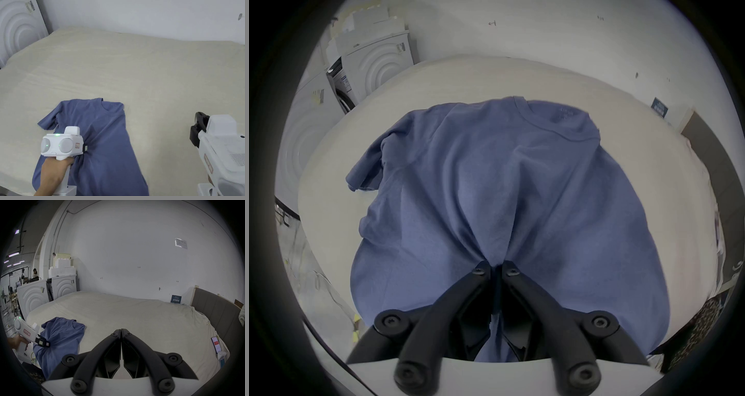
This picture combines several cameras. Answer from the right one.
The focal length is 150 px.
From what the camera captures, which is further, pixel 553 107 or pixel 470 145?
pixel 553 107

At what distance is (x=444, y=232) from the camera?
133 millimetres

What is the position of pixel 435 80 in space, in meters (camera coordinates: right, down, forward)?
(-0.199, -0.379, 0.340)

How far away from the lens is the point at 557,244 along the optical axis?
135mm

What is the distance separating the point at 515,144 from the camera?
168 millimetres

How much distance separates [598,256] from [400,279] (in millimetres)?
225

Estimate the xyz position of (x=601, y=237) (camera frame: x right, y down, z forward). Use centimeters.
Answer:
(11.6, 4.4, 13.2)

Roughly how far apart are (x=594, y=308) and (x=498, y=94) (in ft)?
1.311

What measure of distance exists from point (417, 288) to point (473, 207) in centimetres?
11.1

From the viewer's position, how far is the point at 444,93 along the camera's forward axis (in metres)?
0.275

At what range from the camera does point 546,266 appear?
130 mm

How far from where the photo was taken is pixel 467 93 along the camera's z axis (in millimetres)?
268

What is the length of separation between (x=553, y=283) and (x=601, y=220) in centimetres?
8.8

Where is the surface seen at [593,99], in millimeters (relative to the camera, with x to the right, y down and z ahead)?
(283, -294, 302)

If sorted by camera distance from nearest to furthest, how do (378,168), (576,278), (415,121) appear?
(576,278) → (378,168) → (415,121)

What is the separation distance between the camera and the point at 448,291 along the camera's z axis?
0.217ft

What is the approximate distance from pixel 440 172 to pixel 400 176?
0.177 feet

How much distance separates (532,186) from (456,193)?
7.9 centimetres

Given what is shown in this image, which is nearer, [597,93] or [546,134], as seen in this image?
[546,134]

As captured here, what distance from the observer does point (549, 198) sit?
145 millimetres

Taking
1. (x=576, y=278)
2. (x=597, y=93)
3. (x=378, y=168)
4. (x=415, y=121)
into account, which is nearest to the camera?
(x=576, y=278)

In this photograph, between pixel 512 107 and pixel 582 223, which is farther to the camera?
pixel 512 107

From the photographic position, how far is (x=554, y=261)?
0.130 metres
